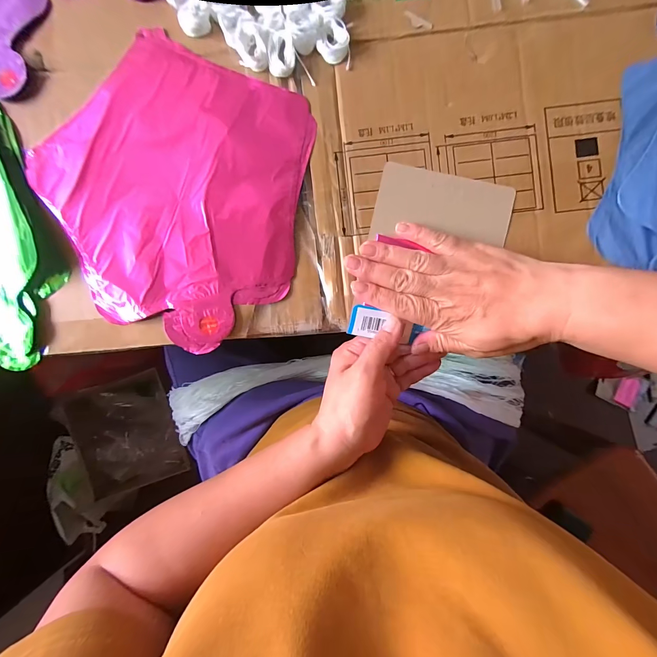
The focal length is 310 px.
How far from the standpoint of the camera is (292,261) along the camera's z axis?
276 millimetres

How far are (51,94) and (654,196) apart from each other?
21.09 inches

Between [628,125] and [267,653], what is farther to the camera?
[628,125]

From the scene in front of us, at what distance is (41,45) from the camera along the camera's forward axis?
0.294 m

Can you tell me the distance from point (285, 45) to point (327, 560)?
0.373m

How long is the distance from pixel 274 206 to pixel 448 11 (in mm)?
226

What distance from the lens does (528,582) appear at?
143mm

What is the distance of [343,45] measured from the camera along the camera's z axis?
0.268 metres

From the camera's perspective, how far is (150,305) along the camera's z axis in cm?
27.0

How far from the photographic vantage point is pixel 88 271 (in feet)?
0.908

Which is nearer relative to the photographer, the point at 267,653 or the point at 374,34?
the point at 267,653

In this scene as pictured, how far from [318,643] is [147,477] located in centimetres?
83.8

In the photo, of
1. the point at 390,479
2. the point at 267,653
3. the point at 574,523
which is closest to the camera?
the point at 267,653

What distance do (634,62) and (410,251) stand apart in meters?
0.252

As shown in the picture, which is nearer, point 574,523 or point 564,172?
point 564,172

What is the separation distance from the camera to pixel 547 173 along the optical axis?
0.879 feet

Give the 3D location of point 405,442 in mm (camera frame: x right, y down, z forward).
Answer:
(72, 107, 295)

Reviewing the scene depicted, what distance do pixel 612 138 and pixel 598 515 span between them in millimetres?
669

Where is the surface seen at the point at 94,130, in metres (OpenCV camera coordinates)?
(-0.210, -0.178, 0.283)

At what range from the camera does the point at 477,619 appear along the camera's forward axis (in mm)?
136

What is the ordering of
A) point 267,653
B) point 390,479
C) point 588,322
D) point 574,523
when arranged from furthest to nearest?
point 574,523 → point 390,479 → point 588,322 → point 267,653

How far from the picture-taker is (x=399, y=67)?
27.3 cm

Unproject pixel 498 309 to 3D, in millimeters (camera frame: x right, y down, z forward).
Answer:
(124, -14, 230)
